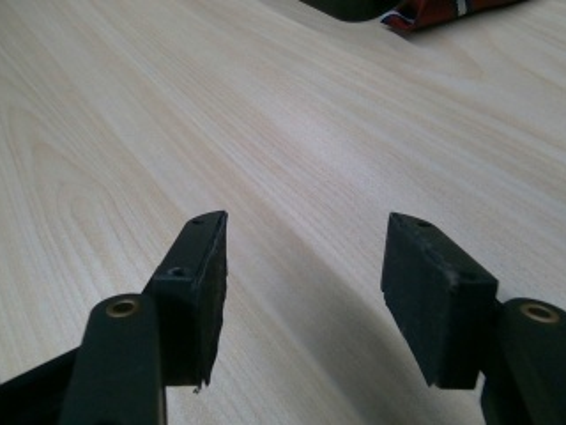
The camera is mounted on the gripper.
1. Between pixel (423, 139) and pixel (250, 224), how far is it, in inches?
Around 3.1 in
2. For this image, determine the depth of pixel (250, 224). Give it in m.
Around 0.157 m
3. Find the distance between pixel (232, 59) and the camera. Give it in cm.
Around 20.1 cm
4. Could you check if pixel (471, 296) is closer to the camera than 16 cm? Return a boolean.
True
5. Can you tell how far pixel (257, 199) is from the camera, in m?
Around 0.161 m
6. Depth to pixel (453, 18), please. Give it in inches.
Around 7.2 in
